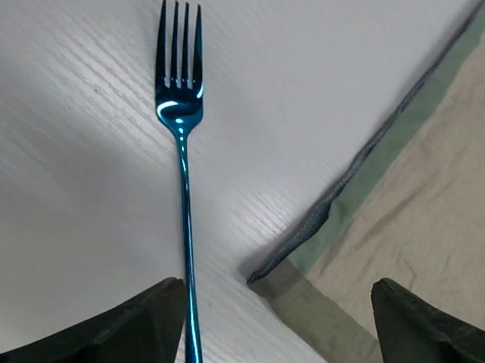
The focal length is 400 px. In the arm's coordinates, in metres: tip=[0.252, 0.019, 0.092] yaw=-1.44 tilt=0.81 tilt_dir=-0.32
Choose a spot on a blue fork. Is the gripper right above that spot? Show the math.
Blue fork: at (180, 97)
Going straight down, the gripper lands at: (224, 247)
Error right in the image ≈ -0.021 m
Error up in the image ≈ 0.077 m
Image right, in the arm's axes = (cos(yaw), sin(yaw)) = (cos(-1.44), sin(-1.44)) = (0.130, -0.991)
Image up, in the arm's axes = (-sin(yaw), cos(yaw)) = (0.991, 0.130)
Move = error right × image right + error up × image up = -0.021 × (0.130, -0.991) + 0.077 × (0.991, 0.130) = (0.074, 0.031) m
New position = tip + move = (0.252, 0.019) + (0.074, 0.031) = (0.326, 0.050) m
Distance to move = √(0.074² + 0.031²) = 0.080 m
Lined up (within 0.02 m)? 0.080 ≥ 0.02, so no
